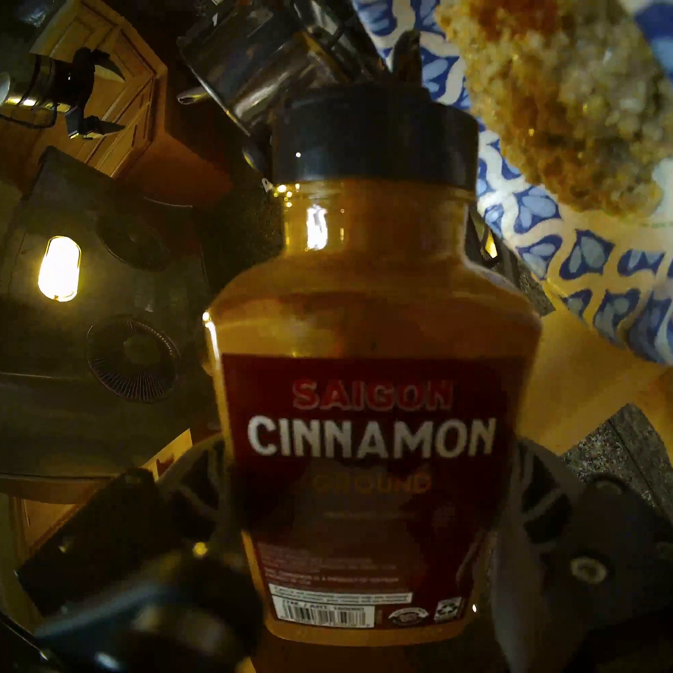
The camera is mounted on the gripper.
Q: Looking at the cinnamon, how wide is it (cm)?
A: 7.5
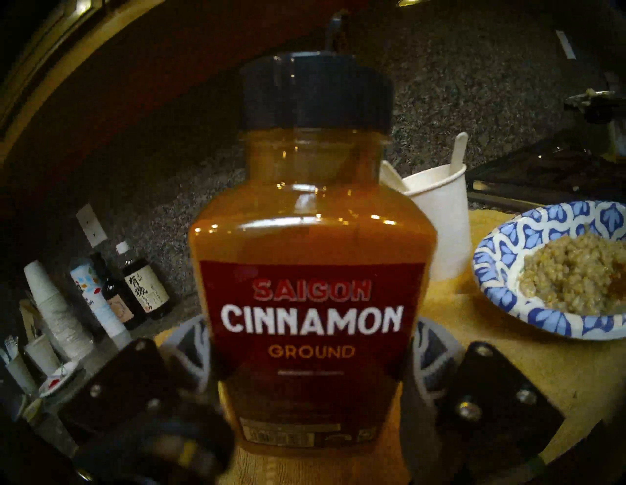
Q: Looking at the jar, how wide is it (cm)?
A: 7.4
